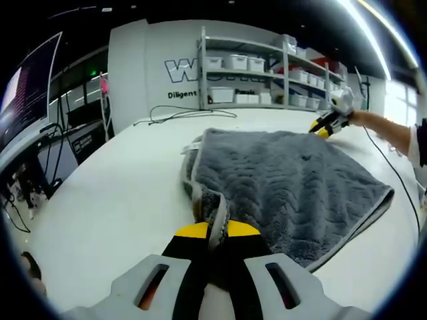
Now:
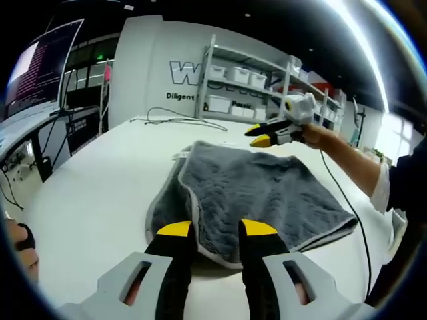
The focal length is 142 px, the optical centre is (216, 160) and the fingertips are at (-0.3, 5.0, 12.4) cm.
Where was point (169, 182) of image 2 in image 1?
[183, 178]
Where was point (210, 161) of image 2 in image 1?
[226, 148]
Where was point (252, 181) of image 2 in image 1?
[280, 162]
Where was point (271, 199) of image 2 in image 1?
[307, 181]
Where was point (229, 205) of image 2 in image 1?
[261, 195]
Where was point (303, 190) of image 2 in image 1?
[335, 165]
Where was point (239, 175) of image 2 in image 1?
[263, 158]
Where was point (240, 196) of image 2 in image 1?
[271, 182]
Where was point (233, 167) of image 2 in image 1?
[255, 151]
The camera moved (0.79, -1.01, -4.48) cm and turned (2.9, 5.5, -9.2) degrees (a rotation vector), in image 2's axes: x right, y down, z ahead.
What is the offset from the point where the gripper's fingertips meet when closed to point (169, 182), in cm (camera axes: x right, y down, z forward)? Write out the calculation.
In image 1: (183, 178)
Lens distortion: small
With the camera's turn undone = (183, 178) rotated by (-2.9, -5.5, 9.2) degrees = (165, 179)
Disparity in x = 165 - 169 = -4 px, too small to triangulate
Depth by eye: about 22.5 cm
Right of the camera: about -7.7 cm
Down from the camera: about 3.7 cm
From the fingertips = (right, down, depth) - fingertips = (-7.7, 3.7, 22.5) - (-0.3, 5.0, 12.4) = (-7.4, -1.3, 10.1) cm
Between the fingers? no
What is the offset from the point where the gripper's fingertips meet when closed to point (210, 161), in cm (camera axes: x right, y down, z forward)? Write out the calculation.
In image 1: (226, 148)
Lens distortion: small
With the camera's turn undone = (226, 148) rotated by (-2.9, -5.5, 9.2) degrees = (214, 156)
Disparity in y = 156 - 161 = -5 px, too small to triangulate
Depth by eye: about 29.8 cm
Right of the camera = (x - centre x) * depth / focal length = (210 - 216) * 29.8 / 142 = -1.3 cm
Down from the camera = (y - centre y) * depth / focal length = (161 - 160) * 29.8 / 142 = 0.2 cm
From the fingertips = (right, down, depth) - fingertips = (-1.3, 0.2, 29.8) - (-0.3, 5.0, 12.4) = (-1.0, -4.8, 17.4) cm
Between the fingers? no
